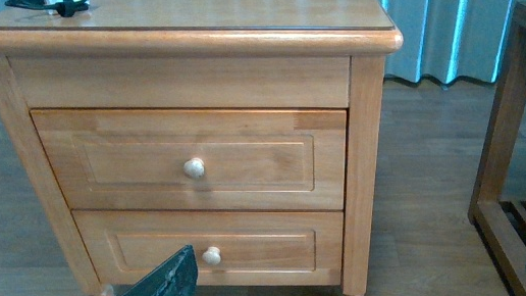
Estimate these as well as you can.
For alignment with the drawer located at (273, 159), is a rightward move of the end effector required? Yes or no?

no

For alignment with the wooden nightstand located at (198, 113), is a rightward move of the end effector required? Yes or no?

no

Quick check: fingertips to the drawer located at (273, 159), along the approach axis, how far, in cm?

Something like 36.1 cm.

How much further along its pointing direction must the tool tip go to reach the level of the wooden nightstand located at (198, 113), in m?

Looks like 0.359 m.

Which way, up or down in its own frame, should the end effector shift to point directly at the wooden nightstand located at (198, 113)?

You'd move down.

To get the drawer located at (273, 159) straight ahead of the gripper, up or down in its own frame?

You'd move down.

